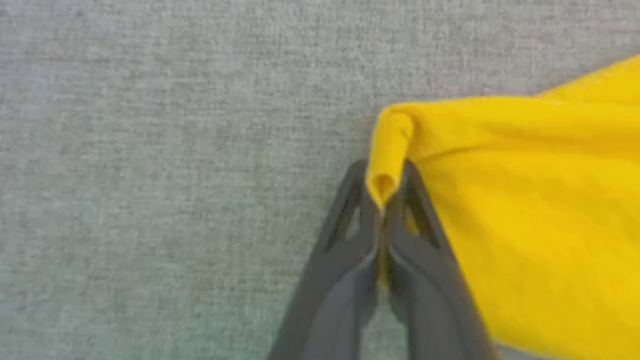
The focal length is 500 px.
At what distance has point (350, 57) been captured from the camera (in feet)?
0.37

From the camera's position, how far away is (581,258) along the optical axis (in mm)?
107

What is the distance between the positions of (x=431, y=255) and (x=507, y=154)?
44 millimetres

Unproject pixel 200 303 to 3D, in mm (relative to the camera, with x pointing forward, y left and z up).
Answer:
(112, 26, -26)

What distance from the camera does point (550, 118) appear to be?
107mm

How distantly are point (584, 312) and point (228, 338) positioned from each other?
77mm

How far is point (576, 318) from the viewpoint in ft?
0.35

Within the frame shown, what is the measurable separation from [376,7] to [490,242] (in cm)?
6.0

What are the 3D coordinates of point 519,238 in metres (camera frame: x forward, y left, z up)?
(0.108, -0.044, -0.013)

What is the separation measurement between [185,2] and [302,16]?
0.03 metres

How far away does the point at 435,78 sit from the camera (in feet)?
0.37

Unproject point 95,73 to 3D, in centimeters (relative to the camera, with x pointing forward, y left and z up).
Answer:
(12.0, 5.3, 2.5)

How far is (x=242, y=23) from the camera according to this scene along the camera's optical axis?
0.12m

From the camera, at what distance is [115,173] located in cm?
11.7

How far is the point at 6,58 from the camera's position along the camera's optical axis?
0.12 meters

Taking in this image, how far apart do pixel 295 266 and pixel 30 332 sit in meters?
0.06

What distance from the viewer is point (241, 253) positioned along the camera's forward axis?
4.42 inches

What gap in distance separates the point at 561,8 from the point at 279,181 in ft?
0.25
